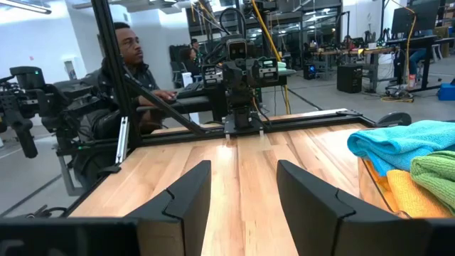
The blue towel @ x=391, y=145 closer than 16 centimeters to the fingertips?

nope

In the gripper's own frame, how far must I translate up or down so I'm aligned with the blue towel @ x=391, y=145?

down: 6.2 centimeters

